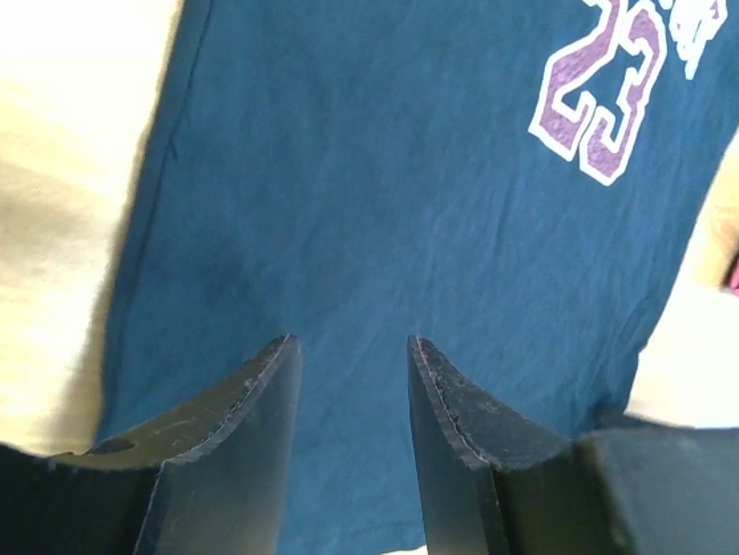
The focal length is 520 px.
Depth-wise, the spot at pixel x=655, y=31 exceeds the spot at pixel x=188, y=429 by 27.7 cm.
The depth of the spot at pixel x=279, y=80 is 20.9 cm.
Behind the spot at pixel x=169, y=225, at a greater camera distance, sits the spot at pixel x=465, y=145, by 8.3 cm.
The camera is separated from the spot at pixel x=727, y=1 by 41.1 cm.
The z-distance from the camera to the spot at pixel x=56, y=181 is 17.3 cm.
